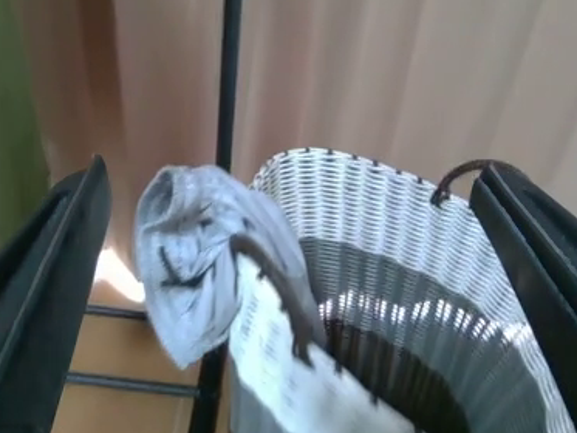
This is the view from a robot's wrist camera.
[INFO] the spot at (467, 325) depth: 28.1 in
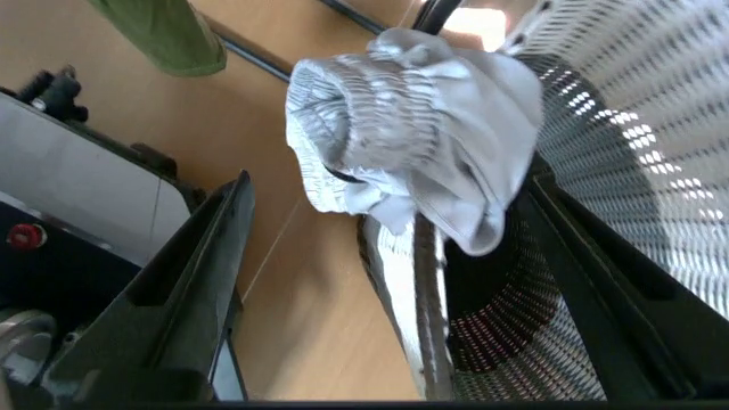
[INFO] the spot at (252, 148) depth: 26.3 in
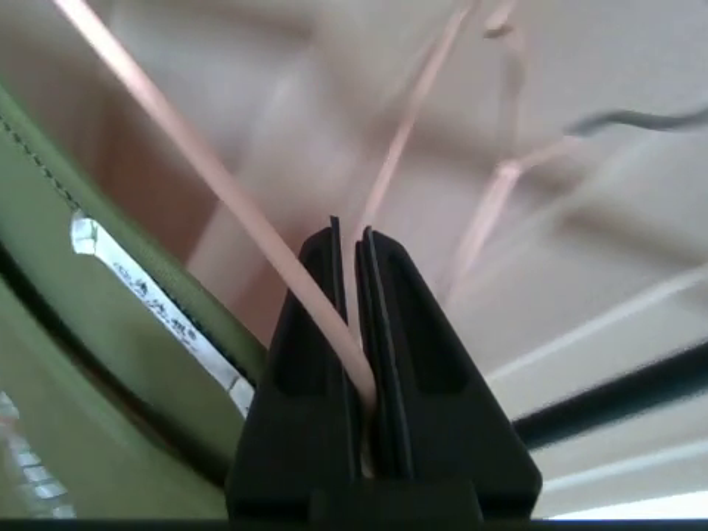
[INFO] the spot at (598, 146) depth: 15.9 in
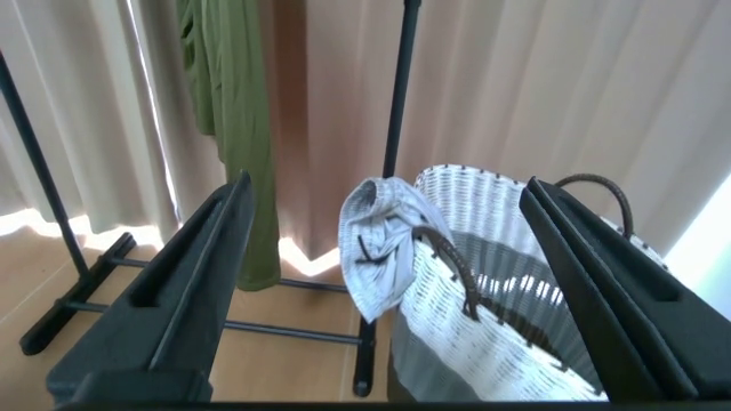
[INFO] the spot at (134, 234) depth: 41.3 in
